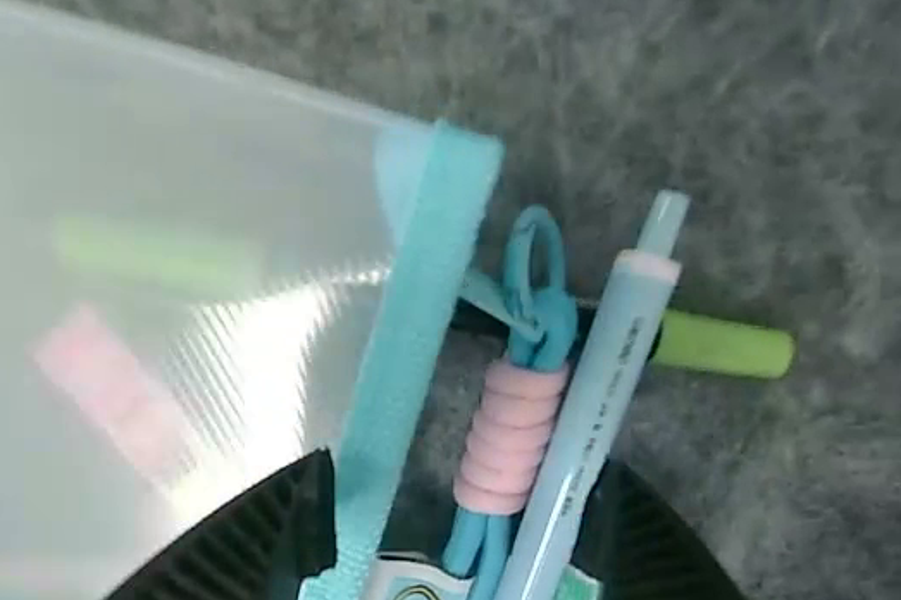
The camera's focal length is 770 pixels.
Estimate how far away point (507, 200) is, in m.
0.15
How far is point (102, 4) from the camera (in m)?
0.15
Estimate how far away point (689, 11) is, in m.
0.14
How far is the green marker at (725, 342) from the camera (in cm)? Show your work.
Physical size ≈ 1.0 cm
Opposite edges: (720, 373), (730, 321)
Size in the image = sqrt((730 - 720)^2 + (373 - 321)^2) = 53 px
Distance = focal length * physical size / size in the image = 770 * 1.0 / 53 = 14.5 cm
